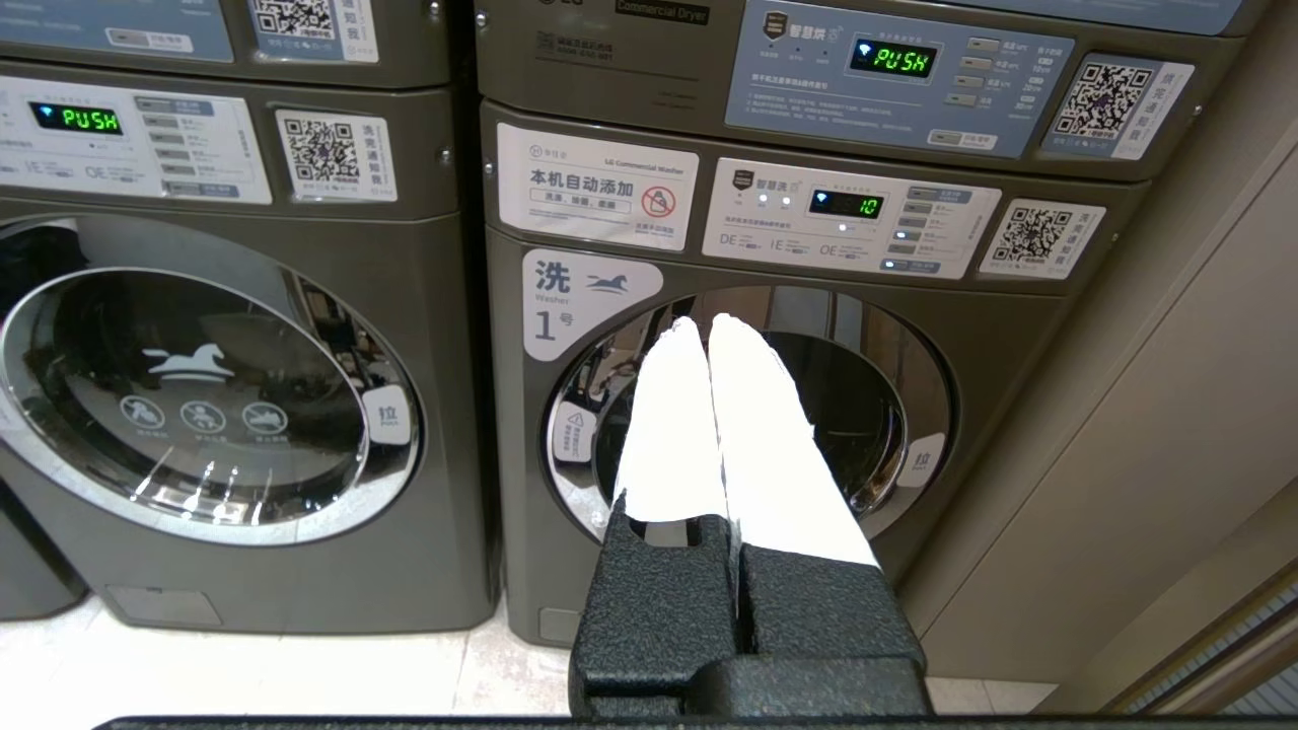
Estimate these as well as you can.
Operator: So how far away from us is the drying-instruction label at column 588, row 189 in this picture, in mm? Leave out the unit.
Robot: 636
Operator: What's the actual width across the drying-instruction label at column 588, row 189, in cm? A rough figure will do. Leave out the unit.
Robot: 10
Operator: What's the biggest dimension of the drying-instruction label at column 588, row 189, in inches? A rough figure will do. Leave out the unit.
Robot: 7
